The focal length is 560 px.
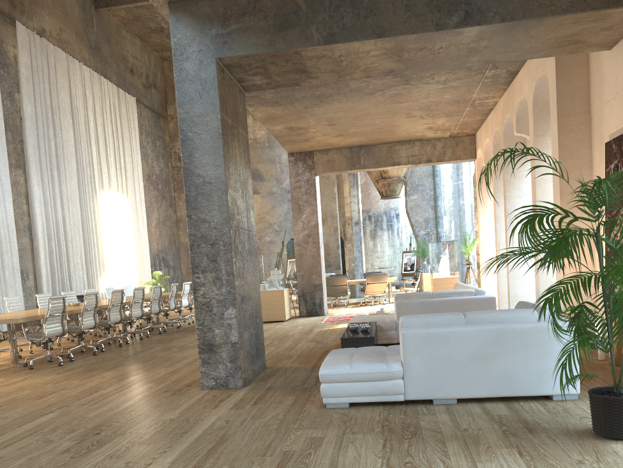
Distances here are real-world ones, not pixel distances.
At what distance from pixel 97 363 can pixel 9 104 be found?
11.2 m

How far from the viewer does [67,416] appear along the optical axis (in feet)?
15.9

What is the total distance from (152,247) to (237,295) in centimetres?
2008

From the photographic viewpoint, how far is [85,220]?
19.0 metres

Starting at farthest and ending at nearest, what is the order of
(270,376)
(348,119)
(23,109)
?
(23,109) > (348,119) > (270,376)

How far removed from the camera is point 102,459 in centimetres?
357

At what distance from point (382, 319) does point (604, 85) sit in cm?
385

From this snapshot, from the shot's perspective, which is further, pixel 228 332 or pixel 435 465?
pixel 228 332

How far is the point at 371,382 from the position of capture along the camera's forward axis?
4.47m

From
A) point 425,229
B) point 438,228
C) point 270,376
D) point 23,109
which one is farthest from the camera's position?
point 438,228

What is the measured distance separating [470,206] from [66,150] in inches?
720

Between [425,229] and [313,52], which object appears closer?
[313,52]

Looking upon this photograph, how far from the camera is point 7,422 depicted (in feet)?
15.7

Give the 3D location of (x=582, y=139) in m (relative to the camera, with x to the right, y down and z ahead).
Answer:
(3.24, -1.12, 6.94)

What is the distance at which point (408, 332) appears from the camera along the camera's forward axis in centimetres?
445

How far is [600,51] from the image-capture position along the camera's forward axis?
663cm

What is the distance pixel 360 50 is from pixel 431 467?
4.17 meters

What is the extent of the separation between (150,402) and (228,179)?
2.31 metres

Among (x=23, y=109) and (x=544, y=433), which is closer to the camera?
(x=544, y=433)

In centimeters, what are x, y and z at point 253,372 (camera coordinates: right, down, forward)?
(-64, 152, 605)

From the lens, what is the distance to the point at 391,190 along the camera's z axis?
72.7 feet

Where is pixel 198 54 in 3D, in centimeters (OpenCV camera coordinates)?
(-111, -174, 579)

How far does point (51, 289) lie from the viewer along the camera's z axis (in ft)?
55.1
